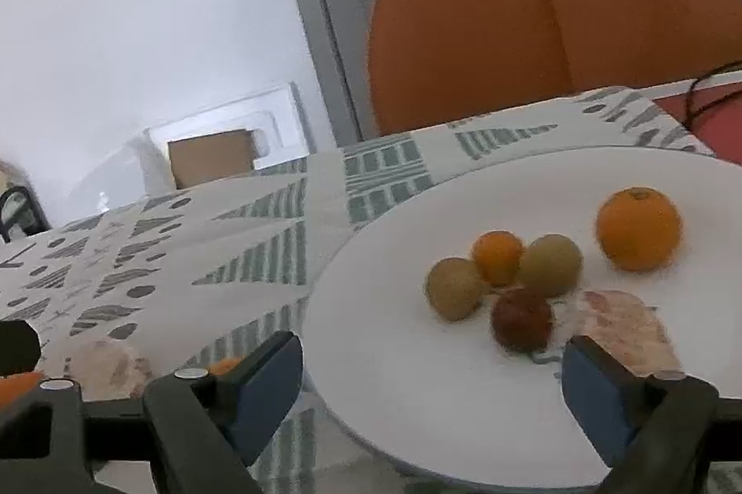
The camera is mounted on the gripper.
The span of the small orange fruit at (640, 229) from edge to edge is 3.7 cm.
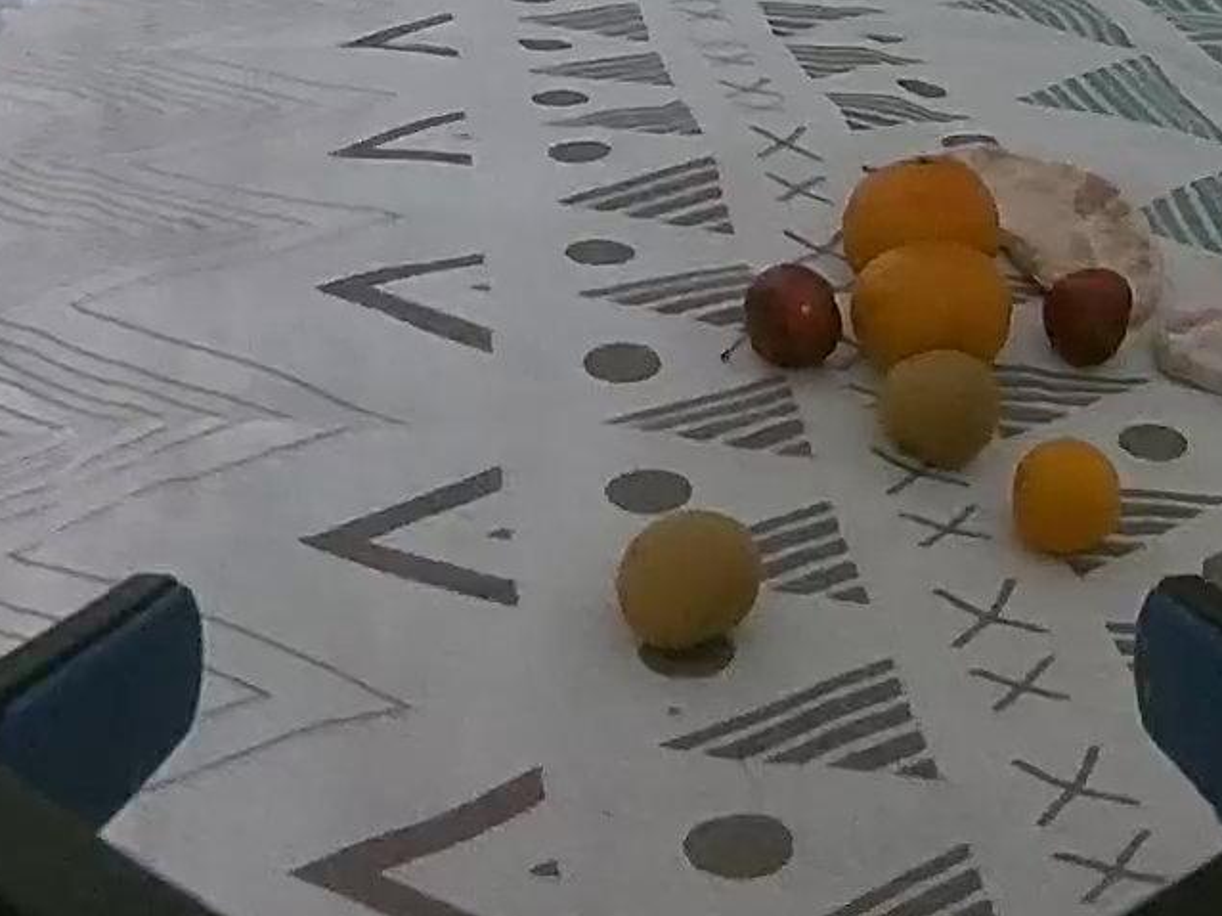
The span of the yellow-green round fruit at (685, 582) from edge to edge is 2.8 cm.
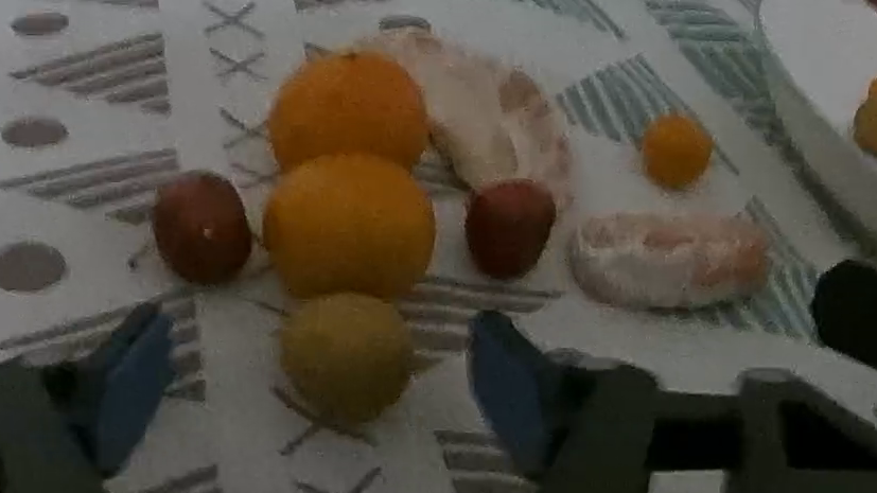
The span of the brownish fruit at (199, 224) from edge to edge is 2.1 cm.
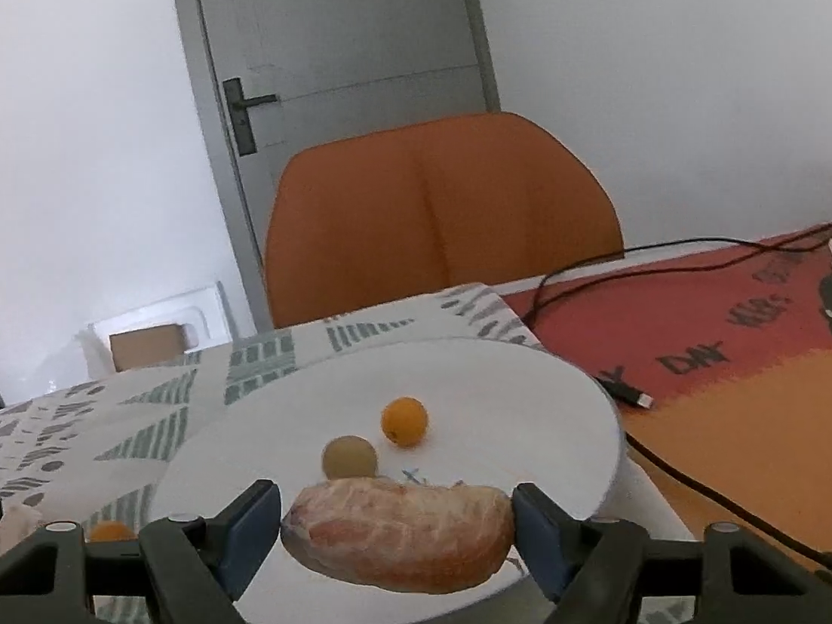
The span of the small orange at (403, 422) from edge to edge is 2.4 cm.
